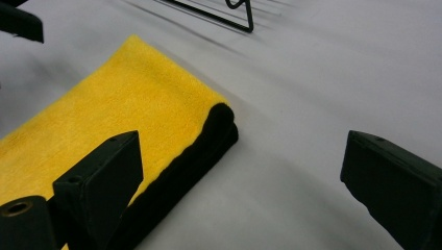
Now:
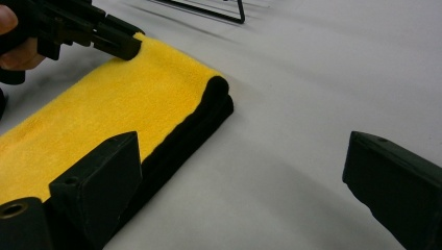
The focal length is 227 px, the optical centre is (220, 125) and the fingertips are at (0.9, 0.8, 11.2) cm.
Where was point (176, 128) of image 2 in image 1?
[174, 161]
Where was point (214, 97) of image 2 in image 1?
[217, 127]
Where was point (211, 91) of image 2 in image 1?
[213, 119]
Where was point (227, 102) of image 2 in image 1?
[231, 132]
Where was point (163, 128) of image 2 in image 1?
[158, 159]
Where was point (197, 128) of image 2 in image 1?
[196, 163]
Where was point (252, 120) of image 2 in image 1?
[258, 152]
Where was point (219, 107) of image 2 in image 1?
[222, 140]
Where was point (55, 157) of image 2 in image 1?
[38, 184]
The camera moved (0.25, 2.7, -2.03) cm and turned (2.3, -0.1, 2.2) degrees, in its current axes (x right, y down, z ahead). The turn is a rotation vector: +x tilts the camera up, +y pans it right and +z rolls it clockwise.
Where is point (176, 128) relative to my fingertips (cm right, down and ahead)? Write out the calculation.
Match in image 1: (174, 161)
Lens distortion: small
Corrected for the turn = (174, 161) rotated by (-2.3, 0.1, -2.2) degrees = (176, 172)
Shift in y = 172 − 128 = 44 px
Pixels from centre = 172 − 125 = 47 px
Depth = (focal length × move down − pixels from centre × move ahead) / shift = (227 × 2.7 − 47 × (-2.03)) / 44 = (612.9 − (-95.41)) / 44 = 708.31 / 44 = 16.1 cm
Right of the camera = (x − centre x) × depth / focal length = (176 − 220) × 16.1 / 227 = -3.1 cm
Down from the camera = (y − centre y) × depth / focal length = (128 − 125) × 16.1 / 227 = 0.2 cm
Offset = (right, down, depth) − fingertips = (-3.1, 0.2, 16.1) − (0.9, 0.8, 11.2) = (-4.0, -0.6, 4.9) cm
Between the fingers? no
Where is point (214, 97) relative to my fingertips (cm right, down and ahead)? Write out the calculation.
Match in image 1: (217, 127)
Lens distortion: small
Corrected for the turn = (217, 127) rotated by (-2.3, 0.1, -2.2) degrees = (218, 136)
Shift in y = 136 − 97 = 39 px
Pixels from centre = 136 − 125 = 11 px
Depth = (focal length × move down − pixels from centre × move ahead) / shift = (227 × 2.7 − 11 × (-2.03)) / 39 = (612.9 − (-22.33)) / 39 = 635.23 / 39 = 16.3 cm
Right of the camera = (x − centre x) × depth / focal length = (214 − 220) × 16.3 / 227 = -0.4 cm
Down from the camera = (y − centre y) × depth / focal length = (97 − 125) × 16.3 / 227 = -2.0 cm
Offset = (right, down, depth) − fingertips = (-0.4, -2.0, 16.3) − (0.9, 0.8, 11.2) = (-1.3, -2.8, 5.1) cm
Between the fingers? no
